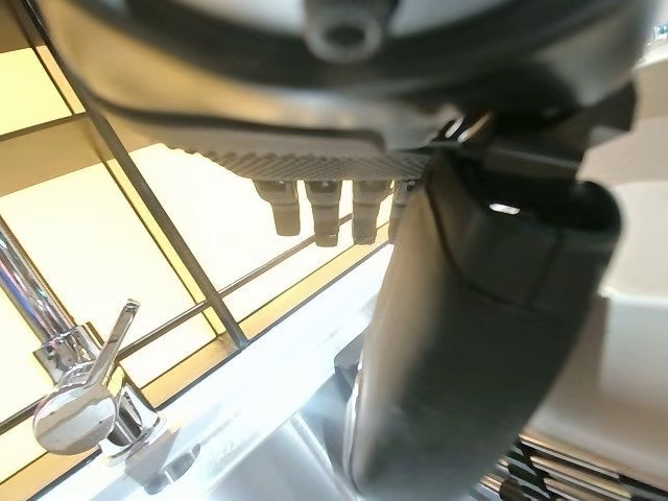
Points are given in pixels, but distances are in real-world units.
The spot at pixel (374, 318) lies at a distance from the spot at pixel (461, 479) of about 4.8 cm.
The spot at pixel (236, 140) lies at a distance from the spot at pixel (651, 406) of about 19.8 cm.
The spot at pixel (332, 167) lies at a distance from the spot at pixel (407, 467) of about 7.5 cm.
